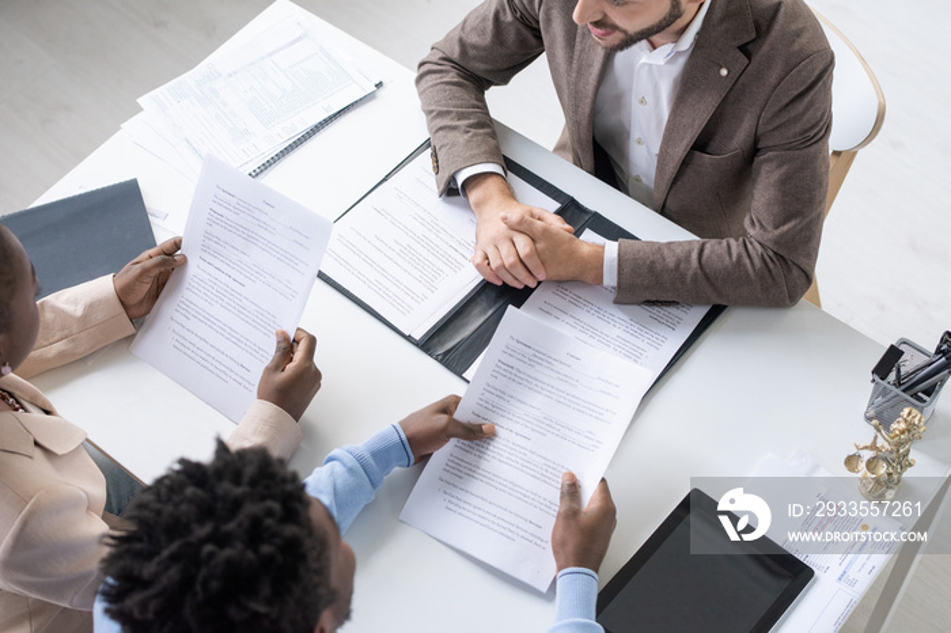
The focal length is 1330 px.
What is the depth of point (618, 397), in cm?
171.3
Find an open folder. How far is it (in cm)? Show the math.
Position in the image: (465, 307)
Edges: (334, 234), (698, 334)
Apparent span = √((698 − 334)² + (334 − 234)²) = 377 px
Actual span ≈ 53.5 cm
Depth = focal length × actual span ÷ apparent span = 1330 × 53.5 ÷ 377 = 188.7 cm
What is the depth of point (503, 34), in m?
2.045
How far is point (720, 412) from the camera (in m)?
1.781
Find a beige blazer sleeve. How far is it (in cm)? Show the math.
Position in the image: (76, 325)
Edges: (16, 371), (116, 295)
Apparent span = √((116 − 16)² + (371 − 295)²) = 126 px
Actual span ≈ 17.1 cm
Depth = focal length × actual span ÷ apparent span = 1330 × 17.1 ÷ 126 = 180.5 cm
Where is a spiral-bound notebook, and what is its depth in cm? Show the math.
Position in the image: (310, 133)
Edges: (250, 175), (382, 83)
Apparent span = √((382 − 250)² + (175 − 83)²) = 161 px
Actual span ≈ 24.7 cm
Depth = focal length × actual span ÷ apparent span = 1330 × 24.7 ÷ 161 = 204.0 cm
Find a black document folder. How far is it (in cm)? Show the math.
Position in the image: (493, 300)
Edges: (390, 325), (635, 238)
Apparent span = √((635 − 390)² + (325 − 238)²) = 260 px
Actual span ≈ 36.2 cm
Depth = focal length × actual span ÷ apparent span = 1330 × 36.2 ÷ 260 = 185.2 cm
